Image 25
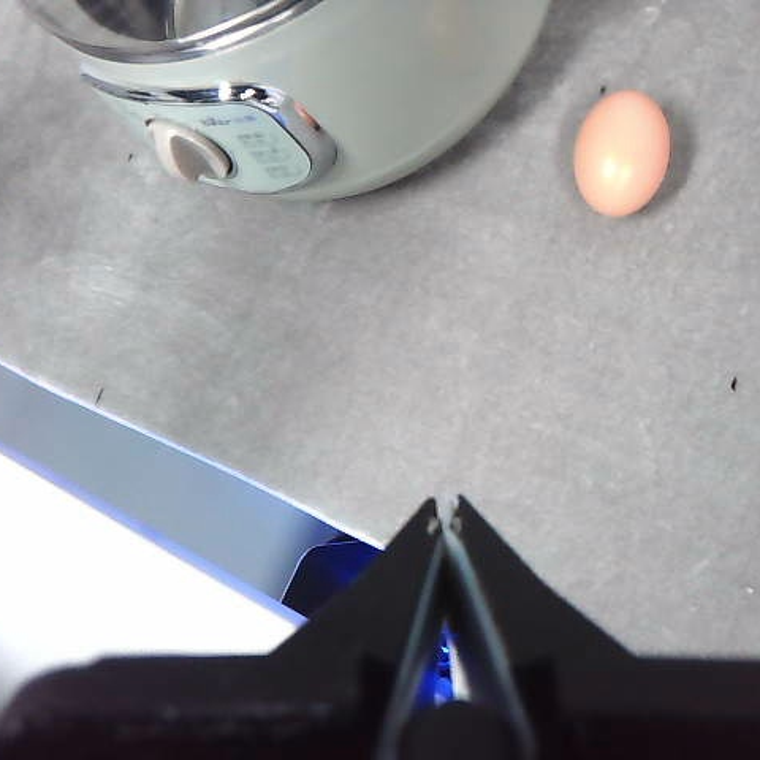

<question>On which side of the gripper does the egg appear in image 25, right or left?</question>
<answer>Right</answer>
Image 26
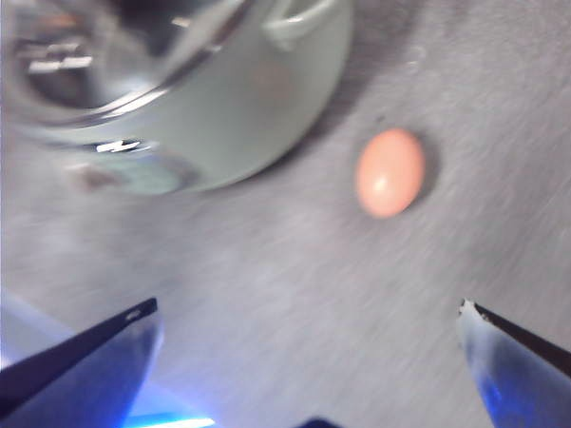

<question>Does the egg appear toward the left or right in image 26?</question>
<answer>Right</answer>
